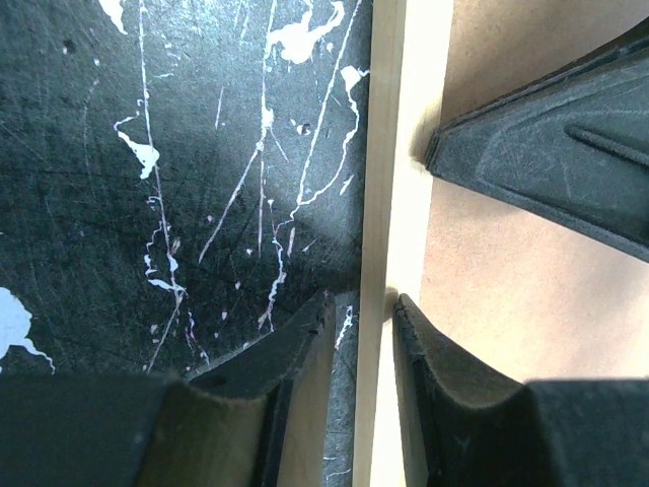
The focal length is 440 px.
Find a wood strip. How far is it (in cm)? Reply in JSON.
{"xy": [409, 20], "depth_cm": 10.9}
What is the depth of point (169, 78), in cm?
9.8
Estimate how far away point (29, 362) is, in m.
0.108
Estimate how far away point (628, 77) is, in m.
0.105
